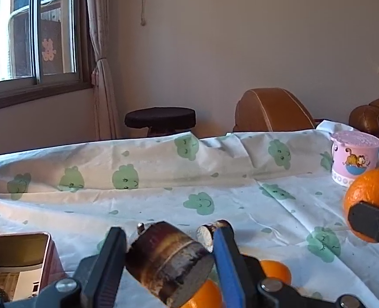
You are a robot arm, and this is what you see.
1. Can you tell if pixel [307, 106] is closer to the camera than pixel [4, 135]? (Y/N)
N.
2. Is pixel [365, 4] less than 3.4 m from the camera? (Y/N)
Y.
3. What's the depth to pixel [127, 57], in metres? Tell me briefly.
Roughly 2.51 m from the viewpoint.
4. From pixel [272, 78], how far is pixel [127, 57], in metres? Answer in a sentence.
They're about 1.44 m apart.
